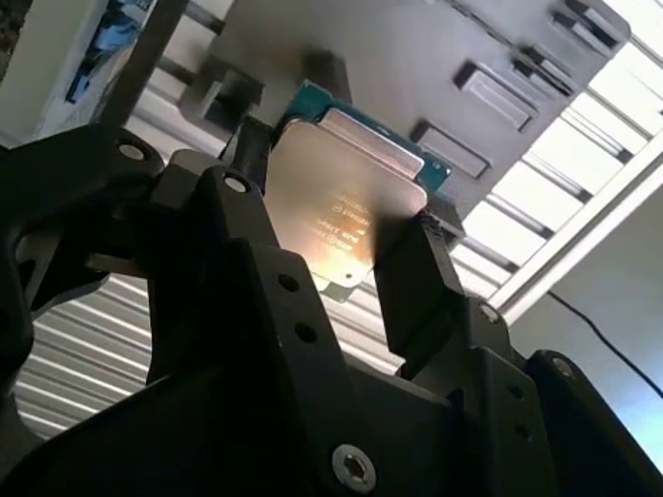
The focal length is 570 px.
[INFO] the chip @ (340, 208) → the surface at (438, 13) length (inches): 10
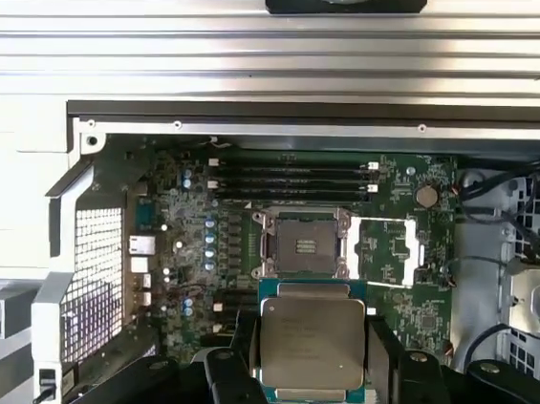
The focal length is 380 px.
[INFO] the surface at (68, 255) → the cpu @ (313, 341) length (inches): 7
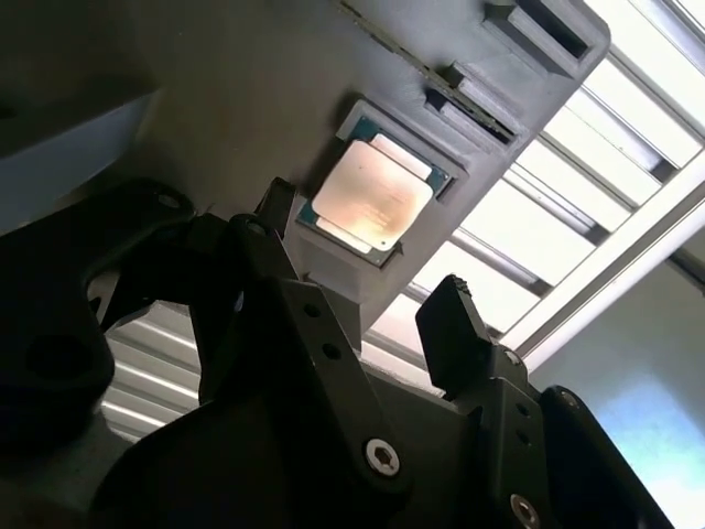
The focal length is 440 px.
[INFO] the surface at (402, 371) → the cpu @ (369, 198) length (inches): 5
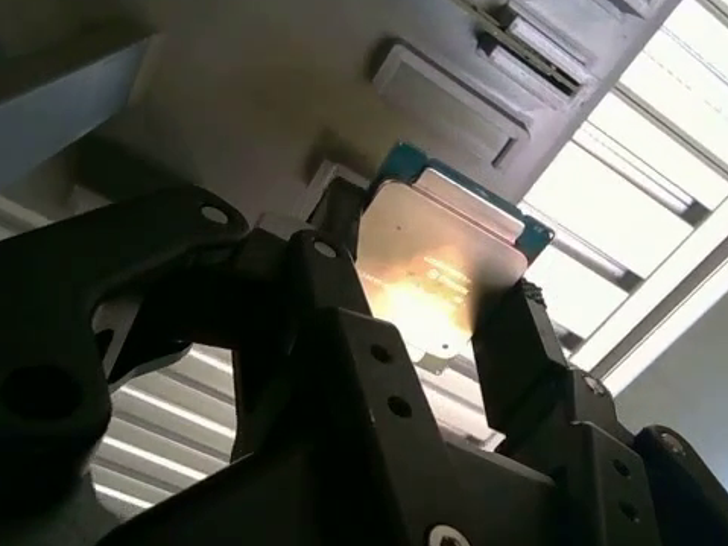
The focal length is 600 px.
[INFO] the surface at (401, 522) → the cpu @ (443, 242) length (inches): 3
